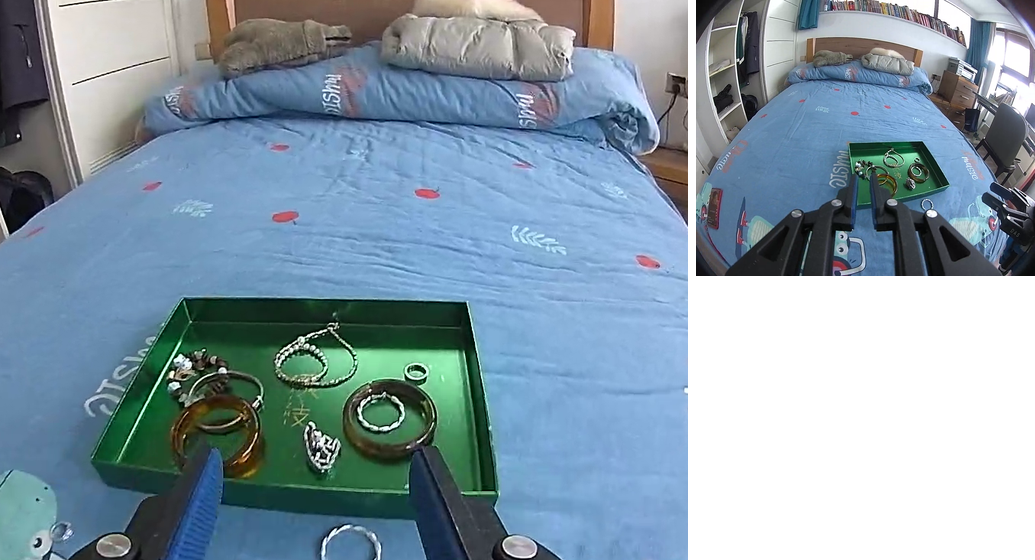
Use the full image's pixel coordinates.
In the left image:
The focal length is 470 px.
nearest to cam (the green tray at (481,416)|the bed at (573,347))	The green tray
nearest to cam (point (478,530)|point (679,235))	Point (478,530)
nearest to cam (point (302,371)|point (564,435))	Point (564,435)
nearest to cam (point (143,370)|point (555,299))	Point (143,370)
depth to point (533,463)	327 mm
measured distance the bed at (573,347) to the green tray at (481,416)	169 mm
